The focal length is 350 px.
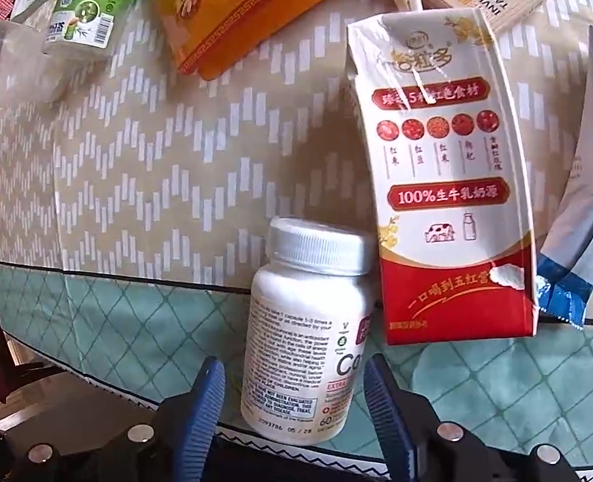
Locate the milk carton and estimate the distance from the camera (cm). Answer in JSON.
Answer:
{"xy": [452, 179], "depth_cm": 9.6}

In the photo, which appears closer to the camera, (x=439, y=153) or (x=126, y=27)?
(x=439, y=153)

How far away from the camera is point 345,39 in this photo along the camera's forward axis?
137 mm

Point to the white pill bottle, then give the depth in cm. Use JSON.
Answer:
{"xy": [310, 327], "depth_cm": 10.6}

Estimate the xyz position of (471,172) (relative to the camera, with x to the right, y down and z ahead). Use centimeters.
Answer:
(5.2, -2.1, 9.4)

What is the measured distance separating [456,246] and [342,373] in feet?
0.184

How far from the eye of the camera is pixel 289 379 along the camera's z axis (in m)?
0.109

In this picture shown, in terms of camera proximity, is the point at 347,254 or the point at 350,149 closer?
the point at 347,254

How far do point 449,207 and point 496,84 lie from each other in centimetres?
4.3

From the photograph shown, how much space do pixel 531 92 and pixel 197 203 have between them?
164mm

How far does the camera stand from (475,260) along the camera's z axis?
95mm

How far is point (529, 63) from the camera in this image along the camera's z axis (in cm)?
11.0

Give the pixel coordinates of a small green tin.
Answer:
(94, 9)

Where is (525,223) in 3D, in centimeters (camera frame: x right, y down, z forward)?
(6.8, -0.7, 8.9)

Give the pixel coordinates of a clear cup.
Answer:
(3, 71)

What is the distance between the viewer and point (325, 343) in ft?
0.350

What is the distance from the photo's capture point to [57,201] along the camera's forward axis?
0.712 feet

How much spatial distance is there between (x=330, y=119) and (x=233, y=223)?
0.217 feet

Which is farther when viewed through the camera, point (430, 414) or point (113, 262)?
point (113, 262)

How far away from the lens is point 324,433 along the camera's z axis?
115 millimetres

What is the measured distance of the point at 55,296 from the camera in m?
0.231
